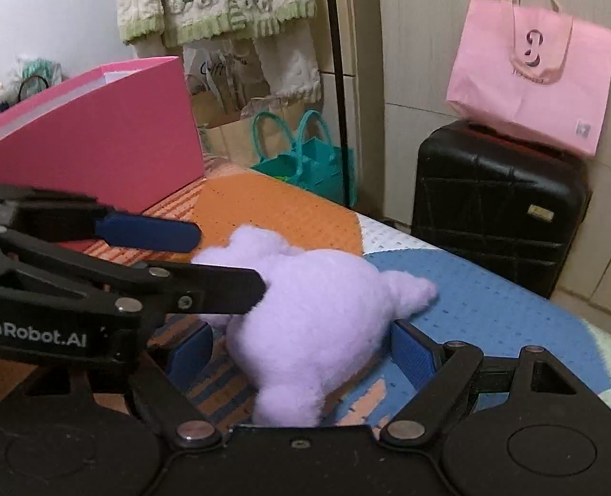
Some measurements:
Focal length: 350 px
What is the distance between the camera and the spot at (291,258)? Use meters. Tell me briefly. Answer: The distance between the lens and the spot at (291,258) is 0.141 m.
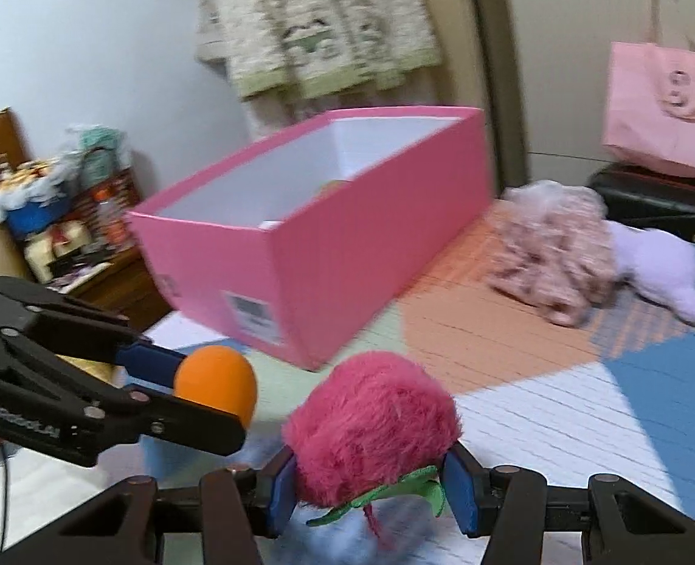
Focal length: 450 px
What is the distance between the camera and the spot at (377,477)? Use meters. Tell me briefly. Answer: The distance between the lens and the spot at (377,477) is 0.119 m.
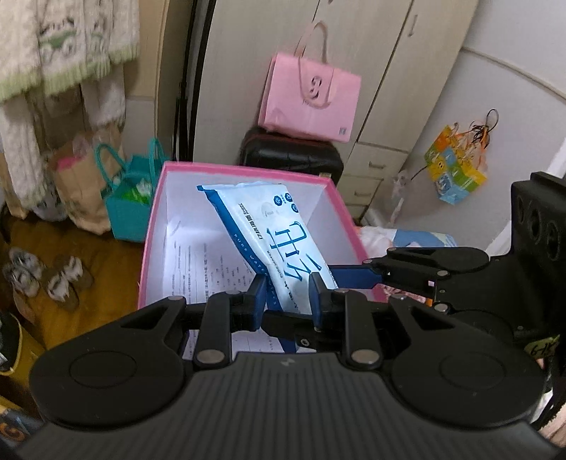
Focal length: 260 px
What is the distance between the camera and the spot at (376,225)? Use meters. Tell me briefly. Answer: The distance between the lens and the spot at (376,225) is 1.402 m.
